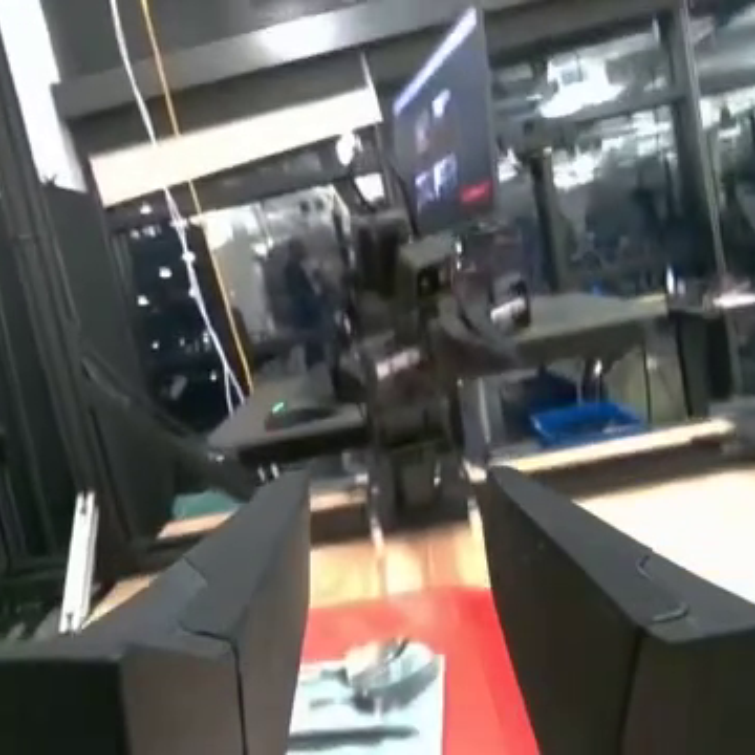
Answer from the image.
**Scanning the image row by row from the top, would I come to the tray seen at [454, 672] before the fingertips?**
no

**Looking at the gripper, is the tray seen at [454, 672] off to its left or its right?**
right

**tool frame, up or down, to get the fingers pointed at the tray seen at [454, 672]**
down

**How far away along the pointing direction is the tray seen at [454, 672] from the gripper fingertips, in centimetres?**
27.0

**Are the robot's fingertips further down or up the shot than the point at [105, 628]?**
up

